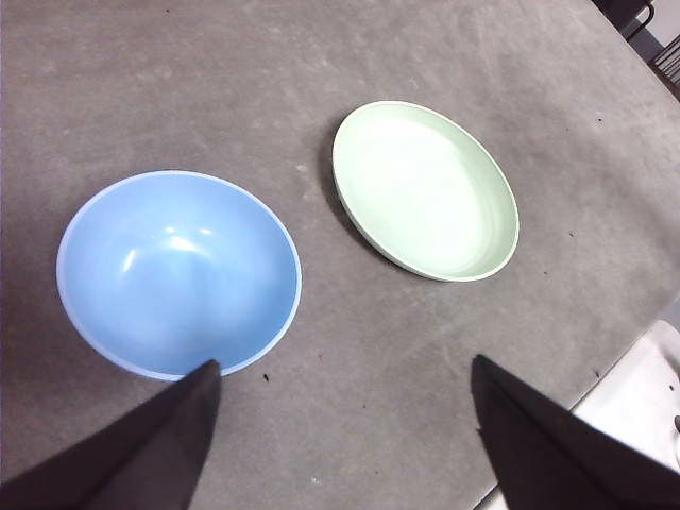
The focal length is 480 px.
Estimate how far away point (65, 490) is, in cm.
7.0
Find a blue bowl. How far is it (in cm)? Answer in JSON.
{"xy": [181, 275], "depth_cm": 32.7}
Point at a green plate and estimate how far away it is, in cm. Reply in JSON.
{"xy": [426, 193], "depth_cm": 47.6}
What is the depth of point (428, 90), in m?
0.57
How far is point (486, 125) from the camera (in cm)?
58.2
